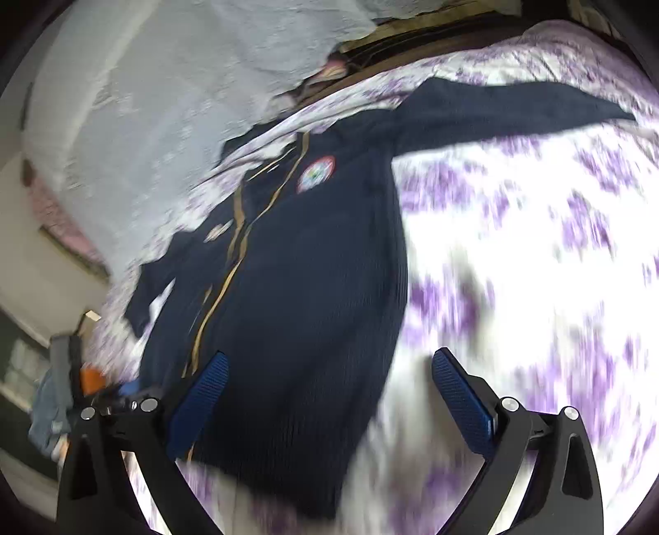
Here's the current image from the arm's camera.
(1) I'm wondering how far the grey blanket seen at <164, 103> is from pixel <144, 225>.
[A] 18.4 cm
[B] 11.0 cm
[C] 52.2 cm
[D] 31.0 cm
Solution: C
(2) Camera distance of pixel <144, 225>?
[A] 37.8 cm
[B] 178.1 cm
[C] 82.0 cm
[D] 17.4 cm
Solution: C
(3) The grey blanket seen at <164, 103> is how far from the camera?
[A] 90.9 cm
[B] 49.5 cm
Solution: B
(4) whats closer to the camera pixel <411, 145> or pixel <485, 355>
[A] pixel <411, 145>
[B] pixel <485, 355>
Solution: B
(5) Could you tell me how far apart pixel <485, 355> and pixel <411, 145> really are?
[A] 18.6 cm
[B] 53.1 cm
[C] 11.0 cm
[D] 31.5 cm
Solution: A
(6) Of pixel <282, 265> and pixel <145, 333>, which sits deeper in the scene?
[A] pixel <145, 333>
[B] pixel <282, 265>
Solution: A
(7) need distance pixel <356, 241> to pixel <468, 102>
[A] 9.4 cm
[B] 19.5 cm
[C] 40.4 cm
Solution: B
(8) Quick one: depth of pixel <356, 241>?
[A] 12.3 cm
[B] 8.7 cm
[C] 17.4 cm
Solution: C
